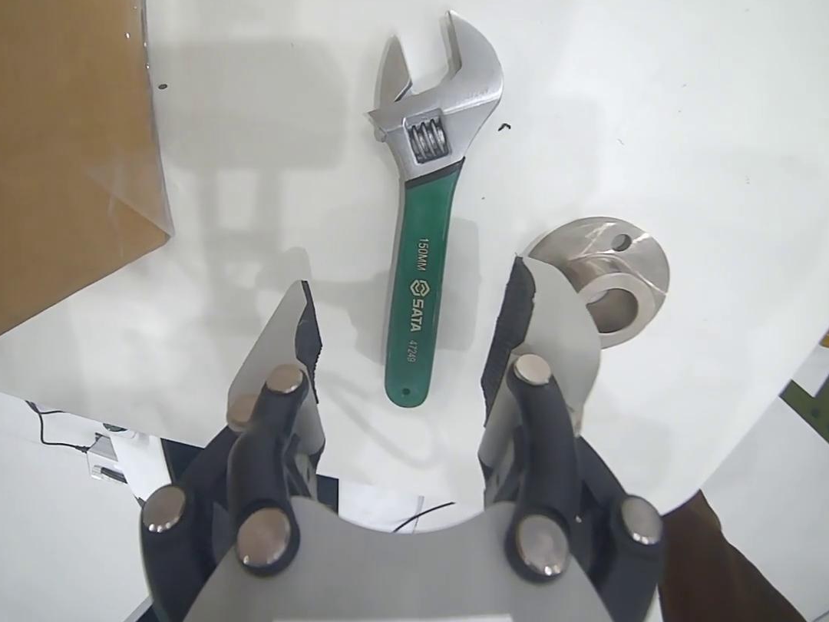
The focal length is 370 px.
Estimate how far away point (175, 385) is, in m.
0.20
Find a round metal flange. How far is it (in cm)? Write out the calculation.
Pixel: (618, 269)
Edge pixels: (571, 222), (650, 320)
Size in pixels = √((650 − 571)² + (320 − 222)²) = 126 px
Physical size ≈ 4.5 cm
Distance = focal length × physical size ÷ size in pixels = 370 × 4.5 ÷ 126 = 13.2 cm
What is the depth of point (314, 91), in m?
0.13
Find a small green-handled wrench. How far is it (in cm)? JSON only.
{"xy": [430, 129], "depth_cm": 12.2}
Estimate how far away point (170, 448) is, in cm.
61.5
